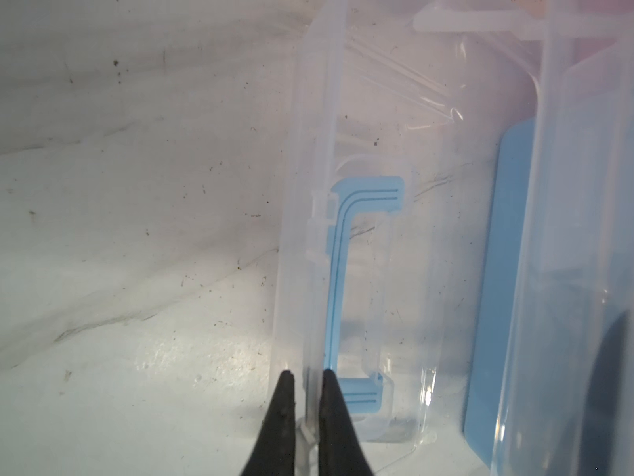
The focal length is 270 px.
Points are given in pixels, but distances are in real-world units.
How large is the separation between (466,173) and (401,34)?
4.07 inches

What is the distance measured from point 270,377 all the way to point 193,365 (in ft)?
0.161

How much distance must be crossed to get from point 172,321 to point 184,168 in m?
0.085

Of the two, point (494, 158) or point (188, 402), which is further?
point (494, 158)

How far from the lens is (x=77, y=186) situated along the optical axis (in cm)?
14.0

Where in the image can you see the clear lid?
(409,102)

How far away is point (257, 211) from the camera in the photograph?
0.167 metres

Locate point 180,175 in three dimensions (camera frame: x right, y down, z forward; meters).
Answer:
(-0.080, -0.034, 0.153)

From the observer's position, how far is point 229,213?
0.533 ft

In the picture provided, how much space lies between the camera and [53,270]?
140 millimetres

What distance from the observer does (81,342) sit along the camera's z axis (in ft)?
0.478

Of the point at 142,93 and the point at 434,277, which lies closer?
the point at 142,93

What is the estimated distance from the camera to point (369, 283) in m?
0.192

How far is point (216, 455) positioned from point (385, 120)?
235 millimetres

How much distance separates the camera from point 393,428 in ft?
0.682

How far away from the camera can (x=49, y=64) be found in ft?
0.434

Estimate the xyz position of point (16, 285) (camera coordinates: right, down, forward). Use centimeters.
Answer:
(-15.7, 2.3, 13.6)
